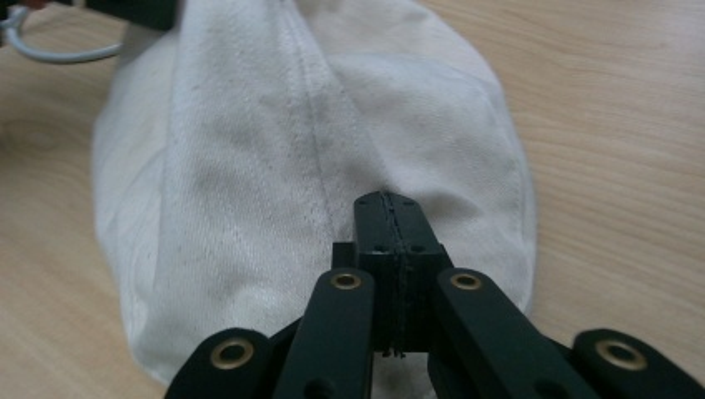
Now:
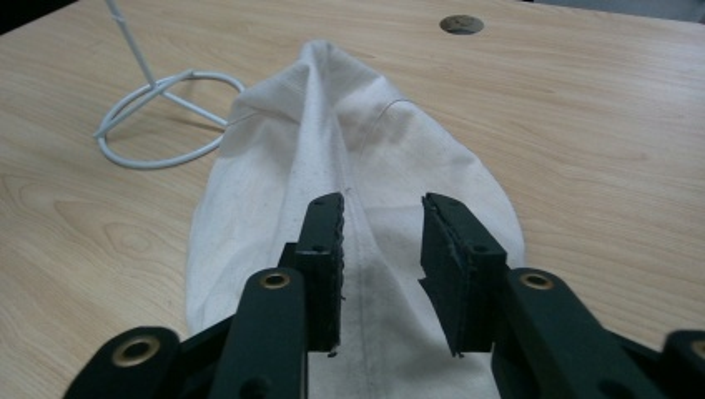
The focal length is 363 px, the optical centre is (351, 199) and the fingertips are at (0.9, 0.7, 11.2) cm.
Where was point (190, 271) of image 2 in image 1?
[97, 181]
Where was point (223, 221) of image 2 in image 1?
[138, 119]
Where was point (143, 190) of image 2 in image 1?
[57, 85]
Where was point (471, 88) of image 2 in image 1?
out of view
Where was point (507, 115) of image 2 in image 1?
[502, 4]
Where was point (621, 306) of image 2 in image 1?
[622, 206]
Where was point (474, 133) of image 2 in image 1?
[459, 23]
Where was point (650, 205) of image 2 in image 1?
[668, 96]
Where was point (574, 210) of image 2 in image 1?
[574, 103]
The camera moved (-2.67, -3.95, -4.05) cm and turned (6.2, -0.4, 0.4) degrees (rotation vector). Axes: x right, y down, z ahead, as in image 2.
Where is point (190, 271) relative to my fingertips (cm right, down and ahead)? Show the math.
Match in image 1: (97, 181)
Lens distortion: small
With the camera's turn undone = (97, 181) rotated by (-6.2, 0.4, -0.4) degrees = (101, 222)
Disparity in x = 101 - 190 = -89 px
Pixels from centre = 101 - 351 = -250 px
Depth = (focal length * move right - pixels from centre * move ahead) / disparity = (363 * (-2.67) - (-250) * (-4.05)) / (-89) = (-969.21 - 1012.5) / (-89) = -1981.71 / (-89) = 22.3 cm
Right of the camera = (x - centre x) * depth / focal length = (190 - 351) * 22.3 / 363 = -9.9 cm
Down from the camera = (y - centre y) * depth / focal length = (271 - 199) * 22.3 / 363 = 4.4 cm
Offset = (right, down, depth) - fingertips = (-9.9, 4.4, 22.3) - (0.9, 0.7, 11.2) = (-10.8, 3.7, 11.1) cm
Between the fingers? no
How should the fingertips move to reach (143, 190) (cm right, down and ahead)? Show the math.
Match in image 1: (57, 85)
Lens distortion: small
With the camera's turn undone = (57, 85) rotated by (-6.2, 0.4, -0.4) degrees = (68, 129)
Disparity in x = 68 - 143 = -75 px
Pixels from centre = 68 - 351 = -283 px
Depth = (focal length * move right - pixels from centre * move ahead) / disparity = (363 * (-2.67) - (-283) * (-4.05)) / (-75) = (-969.21 - 1146.15) / (-75) = -2115.36 / (-75) = 28.2 cm
Right of the camera ~ -16.3 cm
Down from the camera ~ -0.7 cm
Offset = (right, down, depth) - fingertips = (-16.3, -0.7, 28.2) - (0.9, 0.7, 11.2) = (-17.2, -1.4, 17.0) cm
Between the fingers? no
